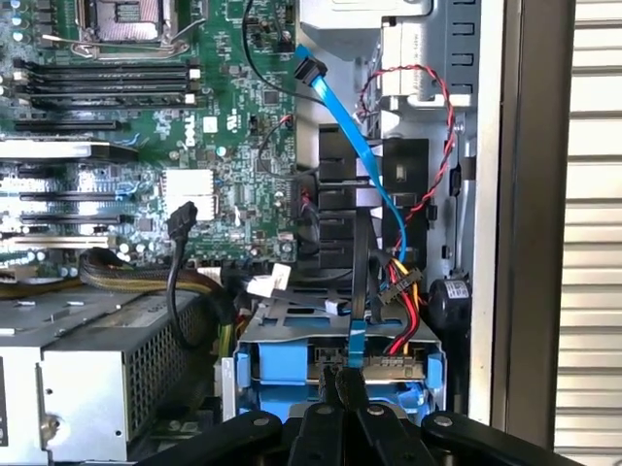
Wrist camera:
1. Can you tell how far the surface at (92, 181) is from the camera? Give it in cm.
33.9 cm
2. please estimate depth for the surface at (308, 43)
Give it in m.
0.332 m
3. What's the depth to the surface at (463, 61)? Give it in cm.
24.3 cm
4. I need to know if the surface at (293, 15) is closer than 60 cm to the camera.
yes
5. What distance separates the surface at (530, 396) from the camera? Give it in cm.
19.2 cm
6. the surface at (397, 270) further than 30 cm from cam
no
